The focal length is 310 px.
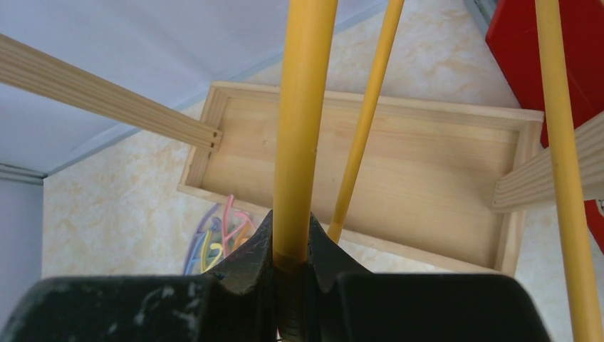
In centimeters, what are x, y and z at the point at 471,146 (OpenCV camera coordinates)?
(26.2, -4.1, 47.4)

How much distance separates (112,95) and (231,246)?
0.321 meters

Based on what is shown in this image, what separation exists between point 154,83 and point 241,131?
0.229 metres

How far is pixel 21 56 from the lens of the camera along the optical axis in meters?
0.325

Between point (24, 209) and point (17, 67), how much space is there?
70.6 cm

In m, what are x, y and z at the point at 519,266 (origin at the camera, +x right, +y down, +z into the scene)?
(0.302, 0.130, 0.423)

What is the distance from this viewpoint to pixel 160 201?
68.3 centimetres

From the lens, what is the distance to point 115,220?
0.722 meters

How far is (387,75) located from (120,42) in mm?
489

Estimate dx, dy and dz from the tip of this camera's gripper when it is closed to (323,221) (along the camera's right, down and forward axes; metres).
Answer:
(0.041, 0.063, 0.383)

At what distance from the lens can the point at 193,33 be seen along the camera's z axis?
1.881 ft

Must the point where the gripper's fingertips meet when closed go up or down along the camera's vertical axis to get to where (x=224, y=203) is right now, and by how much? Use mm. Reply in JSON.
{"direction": "down", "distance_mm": 34}

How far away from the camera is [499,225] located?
437 mm

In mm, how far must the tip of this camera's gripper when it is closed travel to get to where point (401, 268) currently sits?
385

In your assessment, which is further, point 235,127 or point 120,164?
point 120,164

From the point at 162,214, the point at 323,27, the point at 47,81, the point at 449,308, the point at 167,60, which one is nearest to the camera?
the point at 449,308

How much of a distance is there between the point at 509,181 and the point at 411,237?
15.9 cm

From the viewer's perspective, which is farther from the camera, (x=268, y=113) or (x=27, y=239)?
(x=27, y=239)

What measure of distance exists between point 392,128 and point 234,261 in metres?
0.481

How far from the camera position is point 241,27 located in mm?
588

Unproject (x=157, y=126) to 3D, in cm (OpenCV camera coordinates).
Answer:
(-23.6, -7.6, 50.0)

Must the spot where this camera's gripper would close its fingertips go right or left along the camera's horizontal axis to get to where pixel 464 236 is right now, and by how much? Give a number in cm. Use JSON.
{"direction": "right", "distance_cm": 24.3}

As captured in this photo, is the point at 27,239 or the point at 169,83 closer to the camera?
the point at 169,83

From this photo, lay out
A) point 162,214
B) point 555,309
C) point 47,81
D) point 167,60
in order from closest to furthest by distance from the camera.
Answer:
point 47,81, point 555,309, point 167,60, point 162,214

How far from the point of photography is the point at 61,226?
2.580 feet

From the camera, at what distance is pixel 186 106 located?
71.9 centimetres

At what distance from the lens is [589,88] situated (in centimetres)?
40.7
